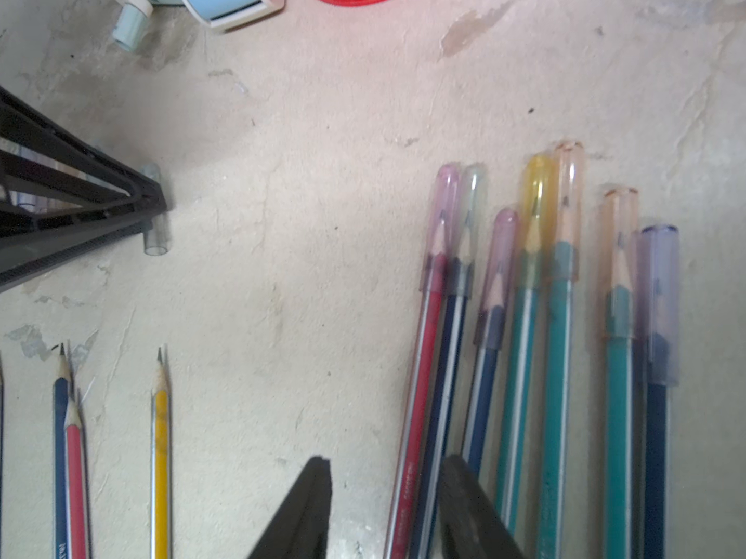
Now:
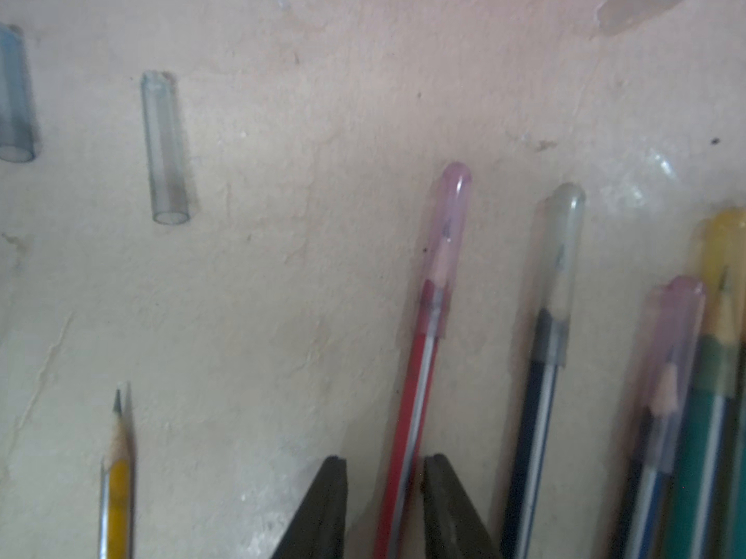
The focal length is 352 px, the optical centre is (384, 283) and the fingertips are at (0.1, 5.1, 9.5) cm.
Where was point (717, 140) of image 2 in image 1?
[532, 109]
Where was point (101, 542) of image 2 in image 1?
[152, 441]
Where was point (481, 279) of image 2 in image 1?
[373, 241]
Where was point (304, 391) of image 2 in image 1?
[266, 333]
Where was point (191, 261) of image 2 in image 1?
[198, 262]
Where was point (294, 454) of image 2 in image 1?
[262, 376]
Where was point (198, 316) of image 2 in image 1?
[203, 296]
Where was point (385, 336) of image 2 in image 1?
[314, 289]
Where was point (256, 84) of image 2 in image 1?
[230, 144]
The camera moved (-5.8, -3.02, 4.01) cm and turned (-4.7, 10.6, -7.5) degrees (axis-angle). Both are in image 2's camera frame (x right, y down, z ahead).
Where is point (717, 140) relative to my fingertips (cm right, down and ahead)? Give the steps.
Same point in image 1: (532, 109)
Lens distortion: small
Corrected for the turn = (532, 109) rotated by (4.7, -10.6, 7.5) degrees = (487, 101)
Disparity in x = 487 - 717 = -230 px
Pixels from centre = 487 - 384 = 103 px
Depth = (focal length * move right - pixels from centre * move ahead) / disparity = (352 * (-5.8) - 103 * 4.01) / (-230) = (-2041.6 - 413.03) / (-230) = -2454.63 / (-230) = 10.7 cm
Right of the camera ~ 10.2 cm
Down from the camera ~ -4.1 cm
Offset = (right, down, depth) - fingertips = (10.2, -4.1, 10.7) - (0.1, 5.1, 9.5) = (10.1, -9.2, 1.2) cm
Between the fingers? no
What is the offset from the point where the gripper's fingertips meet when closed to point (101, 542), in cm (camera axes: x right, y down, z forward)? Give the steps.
Same point in image 1: (152, 441)
Lens distortion: small
Corrected for the turn = (152, 441) rotated by (4.7, -10.6, 7.5) degrees = (34, 390)
Disparity in y = 390 - 542 = -152 px
Pixels from centre = 390 - 283 = 107 px
Depth = (focal length * move down - pixels from centre * move ahead) / disparity = (352 * (-3.02) - 107 * 4.01) / (-152) = (-1063.04 - 429.07) / (-152) = -1492.11 / (-152) = 9.8 cm
Right of the camera ~ -7.9 cm
Down from the camera ~ 6.8 cm
Offset = (right, down, depth) - fingertips = (-7.9, 6.8, 9.8) - (0.1, 5.1, 9.5) = (-8.0, 1.7, 0.3) cm
Between the fingers? no
